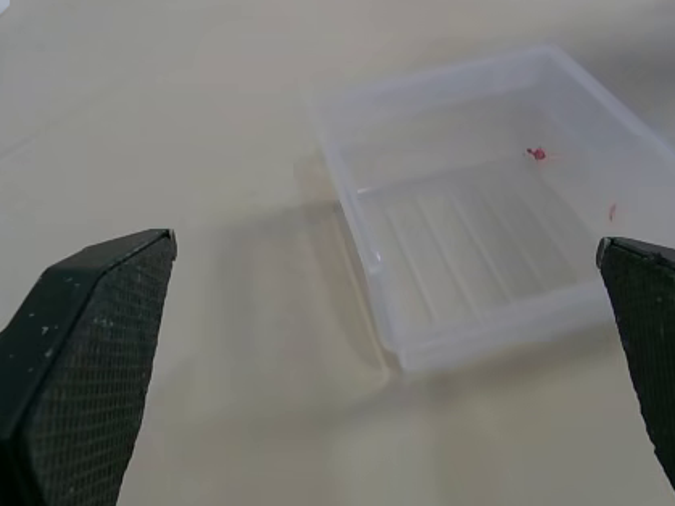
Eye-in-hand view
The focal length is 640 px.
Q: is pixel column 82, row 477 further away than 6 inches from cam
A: No.
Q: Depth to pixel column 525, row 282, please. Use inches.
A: Approx. 8.2 inches.
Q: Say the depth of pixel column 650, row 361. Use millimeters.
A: Approx. 86 millimeters.
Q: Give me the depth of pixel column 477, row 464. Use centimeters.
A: Approx. 16.4 centimeters.
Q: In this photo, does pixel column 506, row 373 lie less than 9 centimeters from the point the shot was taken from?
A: No.
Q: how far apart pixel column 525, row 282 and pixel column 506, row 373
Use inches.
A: Approx. 1.5 inches.
